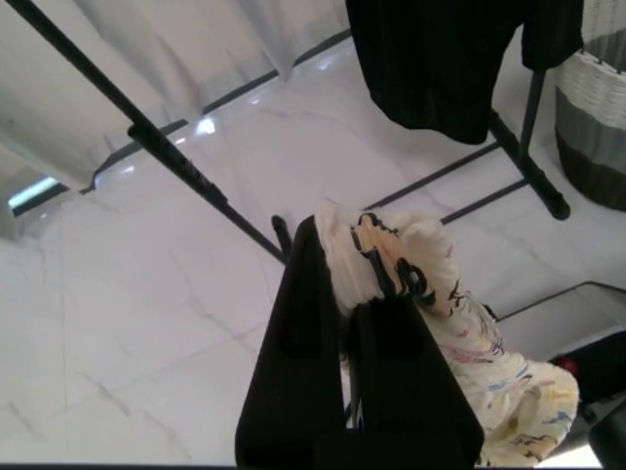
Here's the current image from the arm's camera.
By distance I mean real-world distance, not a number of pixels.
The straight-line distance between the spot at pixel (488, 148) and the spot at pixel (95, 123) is 1.37m.
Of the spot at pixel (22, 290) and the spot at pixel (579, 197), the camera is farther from the spot at pixel (22, 290).
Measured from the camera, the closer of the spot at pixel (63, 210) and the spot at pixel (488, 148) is the spot at pixel (488, 148).
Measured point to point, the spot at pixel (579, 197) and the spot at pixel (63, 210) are 1.82m apart.
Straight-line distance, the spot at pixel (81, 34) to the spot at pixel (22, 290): 0.99m.
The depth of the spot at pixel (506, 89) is 1.30m.
